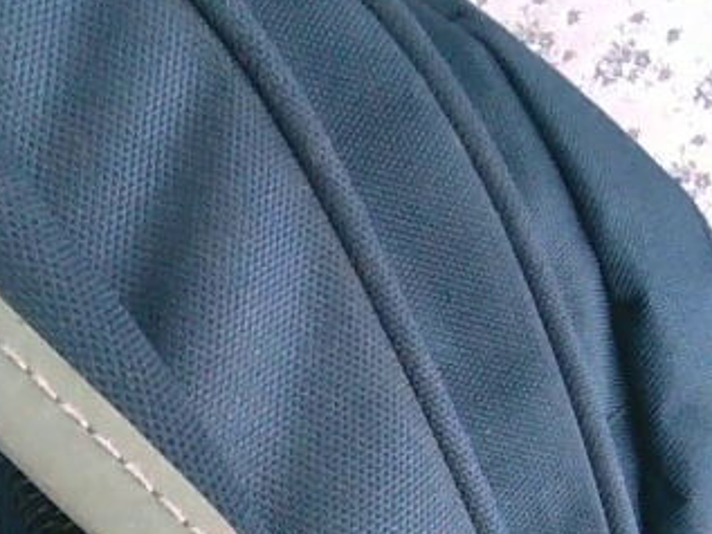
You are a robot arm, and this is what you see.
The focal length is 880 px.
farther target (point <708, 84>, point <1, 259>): Point <708, 84>
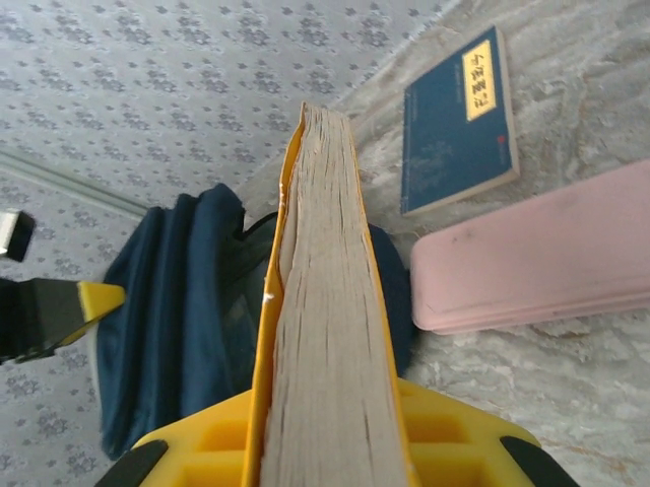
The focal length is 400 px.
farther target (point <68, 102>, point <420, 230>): Point <68, 102>
